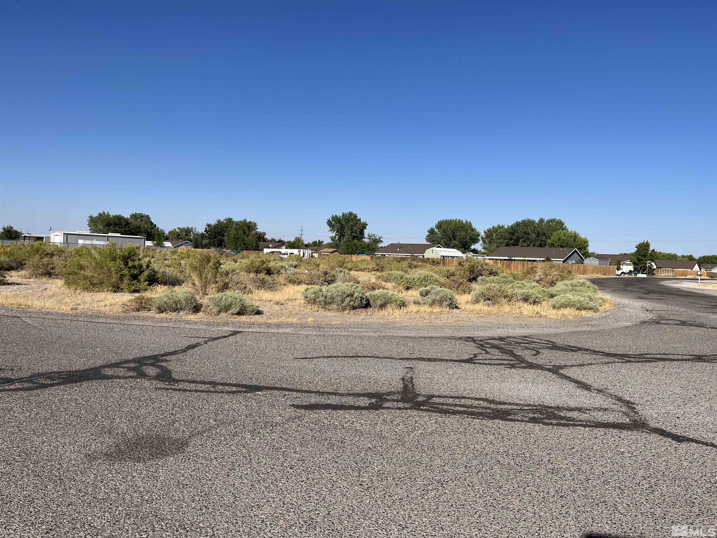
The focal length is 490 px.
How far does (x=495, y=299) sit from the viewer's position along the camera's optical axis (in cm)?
1866

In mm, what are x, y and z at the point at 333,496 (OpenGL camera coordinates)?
(-182, -1668, -3602)

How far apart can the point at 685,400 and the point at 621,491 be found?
11.0 feet

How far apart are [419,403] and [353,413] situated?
2.97ft

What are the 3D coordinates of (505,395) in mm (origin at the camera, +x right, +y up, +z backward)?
(1914, -1649, -6402)

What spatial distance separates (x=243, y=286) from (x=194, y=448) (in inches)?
666

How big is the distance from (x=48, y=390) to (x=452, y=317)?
436 inches

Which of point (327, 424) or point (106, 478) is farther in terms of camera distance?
point (327, 424)

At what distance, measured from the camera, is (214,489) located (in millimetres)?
3672

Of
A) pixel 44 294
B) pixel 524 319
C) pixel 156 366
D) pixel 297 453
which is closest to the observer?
pixel 297 453

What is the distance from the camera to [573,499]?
363 cm

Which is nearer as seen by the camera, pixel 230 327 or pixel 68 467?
pixel 68 467

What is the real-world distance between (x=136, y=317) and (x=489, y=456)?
11228 mm

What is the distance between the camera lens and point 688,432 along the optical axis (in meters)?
5.10

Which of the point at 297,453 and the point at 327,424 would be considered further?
the point at 327,424

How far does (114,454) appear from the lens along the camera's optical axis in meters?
4.25

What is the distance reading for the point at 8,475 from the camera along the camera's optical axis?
3.83 m

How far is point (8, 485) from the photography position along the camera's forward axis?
3664 millimetres

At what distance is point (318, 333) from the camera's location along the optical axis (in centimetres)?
1130

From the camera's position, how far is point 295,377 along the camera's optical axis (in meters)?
7.07

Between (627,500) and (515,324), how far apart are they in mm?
10203

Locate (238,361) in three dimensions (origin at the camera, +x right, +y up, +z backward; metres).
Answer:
(-1.98, -1.52, -8.08)

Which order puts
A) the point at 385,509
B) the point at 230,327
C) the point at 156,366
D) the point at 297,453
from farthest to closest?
the point at 230,327, the point at 156,366, the point at 297,453, the point at 385,509
